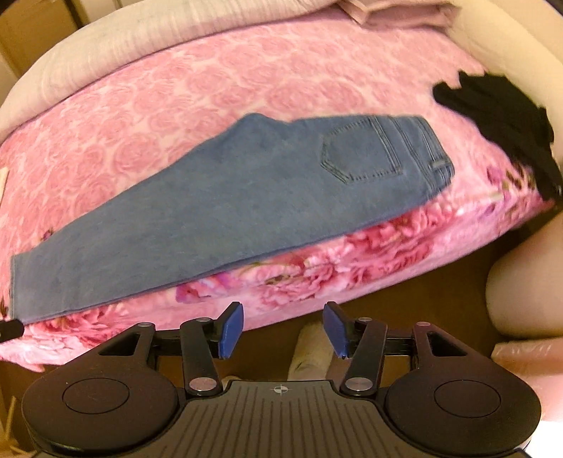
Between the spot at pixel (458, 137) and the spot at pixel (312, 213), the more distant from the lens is the spot at pixel (458, 137).
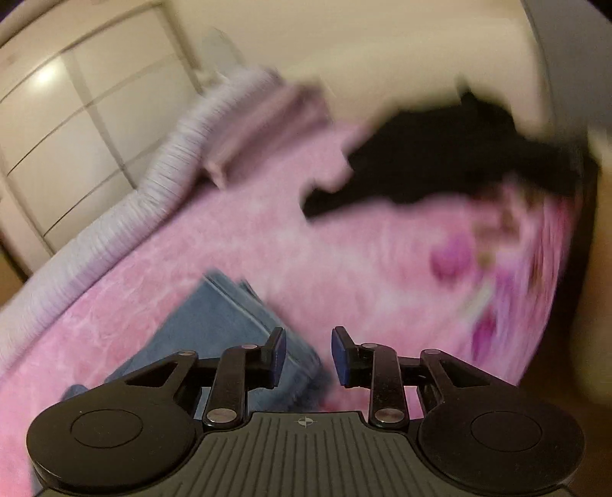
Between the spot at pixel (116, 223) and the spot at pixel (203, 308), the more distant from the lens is the spot at pixel (116, 223).
